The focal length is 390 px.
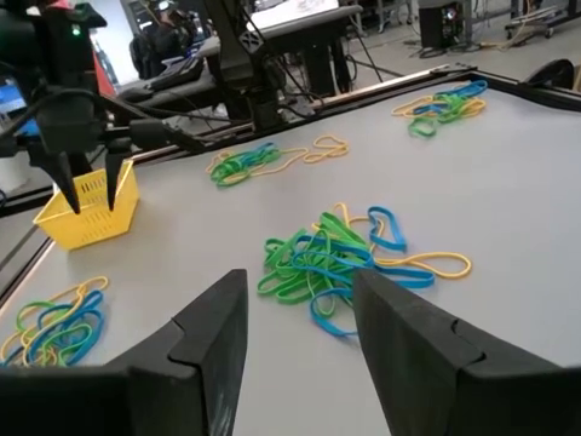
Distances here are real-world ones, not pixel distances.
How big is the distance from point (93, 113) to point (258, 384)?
295 millimetres

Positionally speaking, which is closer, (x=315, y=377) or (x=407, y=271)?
(x=315, y=377)

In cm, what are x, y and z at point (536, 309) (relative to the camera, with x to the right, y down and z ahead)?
(15.5, 5.8, 25.8)

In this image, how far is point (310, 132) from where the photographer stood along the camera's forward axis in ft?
2.221

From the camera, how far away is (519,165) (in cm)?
42.1

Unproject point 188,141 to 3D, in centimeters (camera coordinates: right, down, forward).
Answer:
(-18.4, -13.7, 69.5)

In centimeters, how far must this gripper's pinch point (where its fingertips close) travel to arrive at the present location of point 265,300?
22.5

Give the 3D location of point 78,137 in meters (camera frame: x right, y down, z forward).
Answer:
(-0.201, -0.076, 0.359)

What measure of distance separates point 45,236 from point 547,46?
12.988 feet

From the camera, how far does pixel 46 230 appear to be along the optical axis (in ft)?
1.602

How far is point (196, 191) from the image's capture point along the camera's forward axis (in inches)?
22.72

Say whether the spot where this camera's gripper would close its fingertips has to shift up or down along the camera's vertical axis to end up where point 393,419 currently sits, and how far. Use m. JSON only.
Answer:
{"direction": "down", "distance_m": 0.022}

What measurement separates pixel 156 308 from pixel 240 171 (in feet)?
0.944

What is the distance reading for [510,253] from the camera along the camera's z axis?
0.309m

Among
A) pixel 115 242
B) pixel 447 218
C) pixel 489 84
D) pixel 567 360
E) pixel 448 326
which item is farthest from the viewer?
pixel 489 84

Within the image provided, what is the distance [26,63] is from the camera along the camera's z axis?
1.137 feet

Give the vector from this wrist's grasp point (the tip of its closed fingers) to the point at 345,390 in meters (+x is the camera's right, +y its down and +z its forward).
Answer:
(0.029, 0.084, 0.128)

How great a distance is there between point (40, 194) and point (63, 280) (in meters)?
0.372

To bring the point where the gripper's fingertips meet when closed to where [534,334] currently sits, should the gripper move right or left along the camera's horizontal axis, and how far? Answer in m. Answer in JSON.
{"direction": "right", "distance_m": 0.141}

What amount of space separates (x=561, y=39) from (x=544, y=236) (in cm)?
399.3

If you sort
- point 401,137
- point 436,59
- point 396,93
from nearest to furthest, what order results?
point 401,137, point 396,93, point 436,59

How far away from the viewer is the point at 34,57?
0.351 metres

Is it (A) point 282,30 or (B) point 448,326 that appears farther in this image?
(A) point 282,30

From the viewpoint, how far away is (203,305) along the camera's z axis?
7.9cm

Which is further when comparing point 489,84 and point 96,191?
point 489,84

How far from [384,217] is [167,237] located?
9.99 inches

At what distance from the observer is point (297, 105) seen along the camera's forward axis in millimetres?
746
